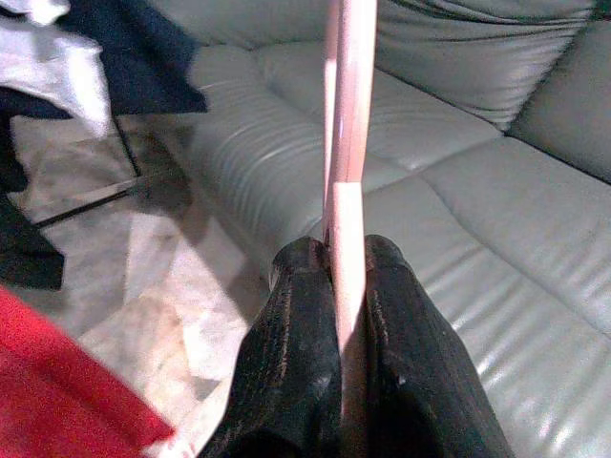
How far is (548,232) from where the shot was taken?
57.3 cm

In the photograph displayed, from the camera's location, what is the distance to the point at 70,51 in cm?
46.6

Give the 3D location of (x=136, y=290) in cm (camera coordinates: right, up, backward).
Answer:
(-41.0, -15.6, -91.4)

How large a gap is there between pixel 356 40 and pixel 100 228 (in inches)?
43.78

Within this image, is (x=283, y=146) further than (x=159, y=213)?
No

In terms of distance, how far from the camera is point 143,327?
85.4 cm

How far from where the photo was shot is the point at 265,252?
2.081 feet

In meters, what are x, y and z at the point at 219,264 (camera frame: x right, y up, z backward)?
(-0.224, -0.100, -0.970)

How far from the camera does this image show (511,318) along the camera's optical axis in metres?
0.46

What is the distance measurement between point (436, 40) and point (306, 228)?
0.58m

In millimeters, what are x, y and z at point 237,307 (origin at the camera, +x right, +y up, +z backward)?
(-165, -193, -899)

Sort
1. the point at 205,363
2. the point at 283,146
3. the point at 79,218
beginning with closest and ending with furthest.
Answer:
the point at 283,146, the point at 205,363, the point at 79,218

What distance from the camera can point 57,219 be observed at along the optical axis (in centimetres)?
104.4

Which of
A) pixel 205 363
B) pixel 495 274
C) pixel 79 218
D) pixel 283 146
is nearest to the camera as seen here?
pixel 495 274

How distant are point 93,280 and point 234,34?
0.67 meters

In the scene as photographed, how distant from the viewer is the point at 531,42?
0.81 metres

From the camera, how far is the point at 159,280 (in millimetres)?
935

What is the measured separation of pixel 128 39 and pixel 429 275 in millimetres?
469

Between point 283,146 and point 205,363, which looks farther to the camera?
point 205,363

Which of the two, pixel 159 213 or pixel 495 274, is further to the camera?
pixel 159 213

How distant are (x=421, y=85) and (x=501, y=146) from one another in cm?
22.6

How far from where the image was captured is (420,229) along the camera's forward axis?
551 millimetres

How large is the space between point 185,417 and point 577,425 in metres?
0.64
